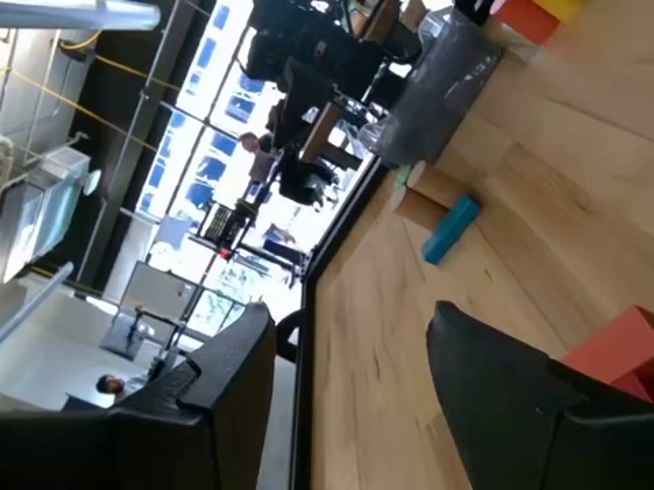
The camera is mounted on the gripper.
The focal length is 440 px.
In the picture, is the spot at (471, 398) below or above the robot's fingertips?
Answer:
Below
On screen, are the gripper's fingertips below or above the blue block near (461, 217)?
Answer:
Below
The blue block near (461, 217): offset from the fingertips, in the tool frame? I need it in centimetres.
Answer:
Right 12.7 centimetres, down 5.4 centimetres and forward 29.1 centimetres
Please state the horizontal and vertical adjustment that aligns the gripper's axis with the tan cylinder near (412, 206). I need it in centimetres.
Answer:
Right 9.6 centimetres and down 5.9 centimetres
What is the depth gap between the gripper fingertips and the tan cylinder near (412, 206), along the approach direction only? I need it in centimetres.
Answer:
Approximately 35.3 centimetres
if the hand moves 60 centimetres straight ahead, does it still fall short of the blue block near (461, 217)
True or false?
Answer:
False
